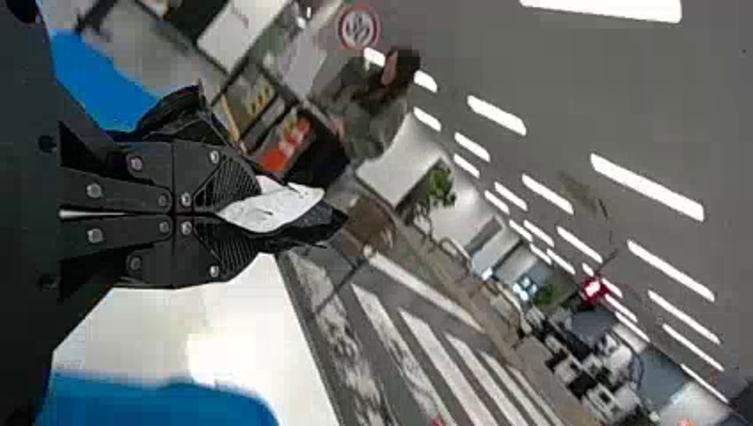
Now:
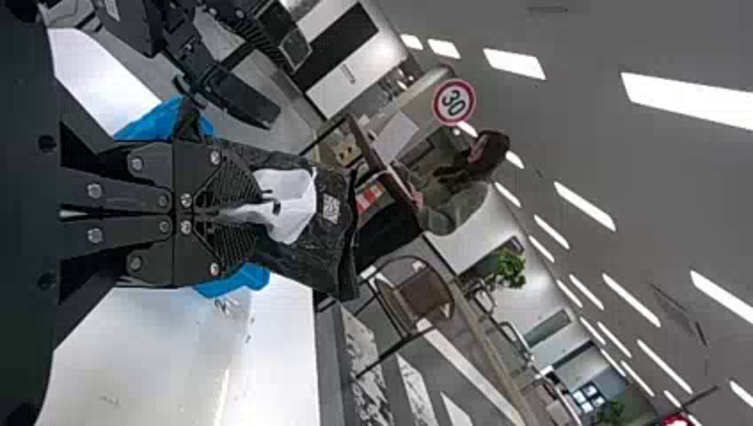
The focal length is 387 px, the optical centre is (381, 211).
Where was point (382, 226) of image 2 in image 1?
[309, 165]
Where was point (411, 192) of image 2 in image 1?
[331, 121]
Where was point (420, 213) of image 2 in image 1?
[344, 142]
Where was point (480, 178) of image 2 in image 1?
[397, 96]
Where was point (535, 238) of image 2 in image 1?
[459, 155]
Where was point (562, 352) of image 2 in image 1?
[497, 254]
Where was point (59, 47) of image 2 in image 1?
out of view
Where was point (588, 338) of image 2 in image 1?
[518, 237]
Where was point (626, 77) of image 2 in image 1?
out of view
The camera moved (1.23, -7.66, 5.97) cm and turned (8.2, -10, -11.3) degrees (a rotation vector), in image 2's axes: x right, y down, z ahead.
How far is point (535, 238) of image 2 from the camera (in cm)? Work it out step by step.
In image 1: (459, 155)
Lens distortion: small
Corrected for the turn = (459, 155) rotated by (-8.2, 10, 11.3) degrees = (536, 233)
Disparity in y = 233 - 238 = -5 px, too small to triangulate
Estimated depth ~ 582.8 cm
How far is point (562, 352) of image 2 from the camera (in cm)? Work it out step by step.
In image 1: (497, 254)
Lens distortion: small
Corrected for the turn = (497, 254) rotated by (-8.2, 10, 11.3) degrees = (562, 348)
Disparity in y = 348 - 352 = -4 px, too small to triangulate
Estimated depth ~ 579.1 cm
